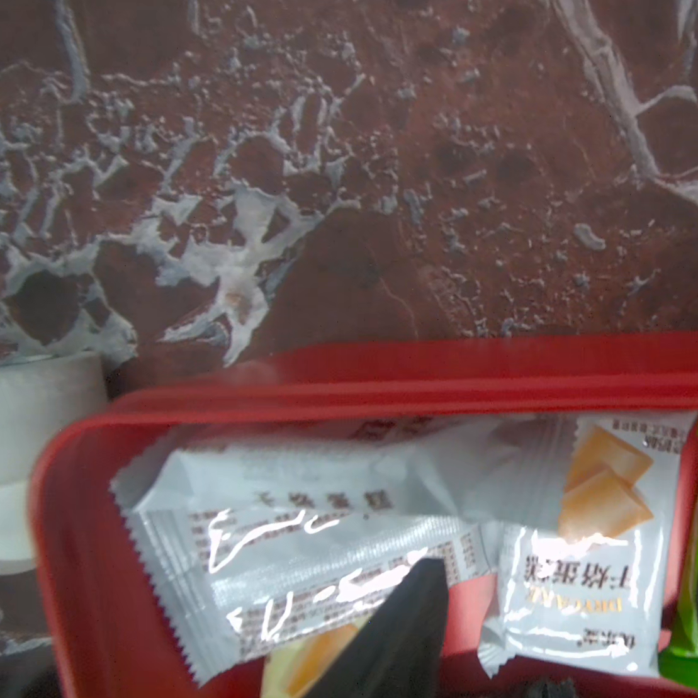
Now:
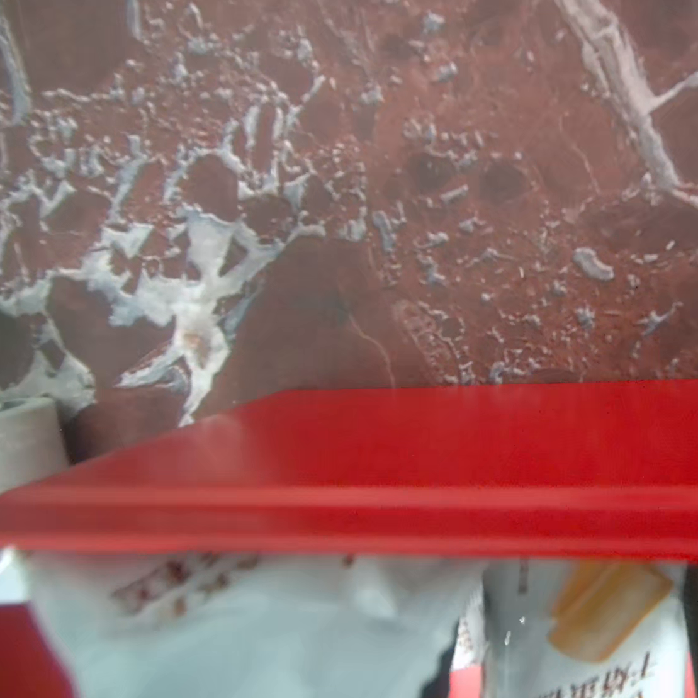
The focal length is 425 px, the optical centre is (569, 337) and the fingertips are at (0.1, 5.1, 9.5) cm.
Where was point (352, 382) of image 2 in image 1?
[379, 336]
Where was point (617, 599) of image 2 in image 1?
[602, 504]
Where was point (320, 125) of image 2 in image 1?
[360, 115]
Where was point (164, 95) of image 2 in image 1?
[219, 83]
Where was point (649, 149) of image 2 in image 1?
[636, 145]
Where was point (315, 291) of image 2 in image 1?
[350, 256]
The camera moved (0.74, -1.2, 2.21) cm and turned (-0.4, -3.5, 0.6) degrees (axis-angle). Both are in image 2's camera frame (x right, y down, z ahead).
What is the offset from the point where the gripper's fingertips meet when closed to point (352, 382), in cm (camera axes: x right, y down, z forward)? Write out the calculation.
In image 1: (379, 336)
Lens distortion: small
With the camera's turn undone = (379, 336) rotated by (0.4, 3.5, -0.6) degrees = (409, 335)
Parallax in x = 409 − 352 = 57 px
Pixels from centre = 409 − 569 = -160 px
Depth = (focal length × move right − pixels from centre × move ahead) ÷ parallax = (425 × 0.74 − (-160) × 2.21) ÷ 57 = (314.5 − (-353.6)) ÷ 57 = 668.1 ÷ 57 = 11.7 cm
Right of the camera = (x − centre x) × depth ÷ focal length = (352 − 569) × 11.7 ÷ 425 = -6.0 cm
Down from the camera = (y − centre y) × depth ÷ focal length = (382 − 337) × 11.7 ÷ 425 = 1.2 cm
From the fingertips = (right, down, depth) − fingertips = (-6.0, 1.2, 11.7) − (0.1, 5.1, 9.5) = (-6.1, -3.9, 2.2) cm
Between the fingers? no
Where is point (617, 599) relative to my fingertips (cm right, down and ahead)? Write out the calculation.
In image 1: (602, 504)
Lens distortion: small
With the camera's turn undone = (602, 504) rotated by (0.4, 3.5, -0.6) degrees = (630, 501)
Parallax in y = 501 − 599 = -98 px
Pixels from centre = 501 − 337 = 164 px
Depth = (focal length × move down − pixels from centre × move ahead) ÷ parallax = (425 × (-1.2) − 164 × 2.21) ÷ (-98) = (-510 − 362.44) ÷ (-98) = -872.44 ÷ (-98) = 8.9 cm
Right of the camera ≈ 1.0 cm
Down from the camera ≈ 5.1 cm
From the fingertips = (right, down, depth) − fingertips = (1.0, 5.1, 8.9) − (0.1, 5.1, 9.5) = (0.9, 0.0, -0.6) cm
Between the fingers? yes
